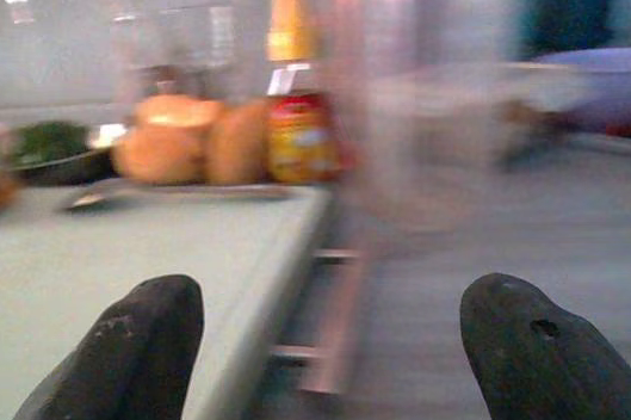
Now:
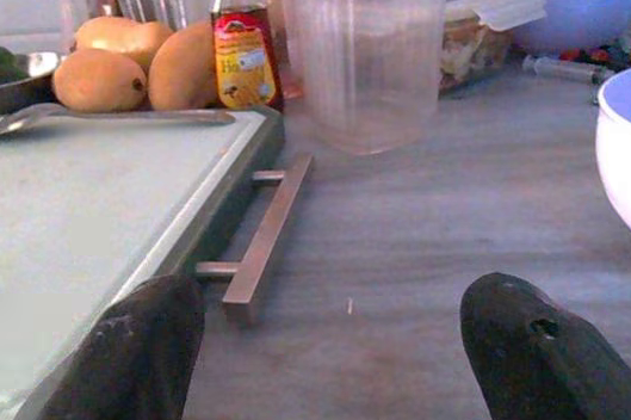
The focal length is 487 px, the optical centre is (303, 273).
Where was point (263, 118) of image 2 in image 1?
[319, 193]
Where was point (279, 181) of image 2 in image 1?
[341, 259]
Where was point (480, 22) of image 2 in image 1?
[528, 102]
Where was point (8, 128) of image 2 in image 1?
[79, 202]
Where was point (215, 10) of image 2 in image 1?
[270, 93]
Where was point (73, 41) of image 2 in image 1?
[134, 115]
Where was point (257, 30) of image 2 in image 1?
[312, 111]
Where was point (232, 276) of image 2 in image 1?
[307, 360]
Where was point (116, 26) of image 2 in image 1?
[176, 103]
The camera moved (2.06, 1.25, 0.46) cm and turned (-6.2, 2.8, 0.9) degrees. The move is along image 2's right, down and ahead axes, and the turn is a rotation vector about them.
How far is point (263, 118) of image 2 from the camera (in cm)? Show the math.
Match in image 1: (319, 193)
Lens distortion: small
Without the rotation = (319, 193) rotated by (6.2, -2.8, -0.9) degrees = (294, 138)
Parallax in x = 294 - 263 = 31 px
Pixels from centre = 294 - 303 = -9 px
Depth = (focal length * move right - pixels from centre * move ahead) / parallax = (487 * 2.06 - (-9) * 0.46) / 31 = (1003.22 - (-4.14)) / 31 = 1007.36 / 31 = 32.5 cm
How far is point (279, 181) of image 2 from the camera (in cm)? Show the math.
Match in image 1: (341, 259)
Lens distortion: small
Without the rotation = (341, 259) rotated by (6.2, -2.8, -0.9) degrees = (317, 206)
Parallax in x = 317 - 279 = 38 px
Pixels from centre = 317 - 303 = 14 px
Depth = (focal length * move right - pixels from centre * move ahead) / parallax = (487 * 2.06 - 14 * 0.46) / 38 = (1003.22 - 6.44) / 38 = 996.78 / 38 = 26.2 cm
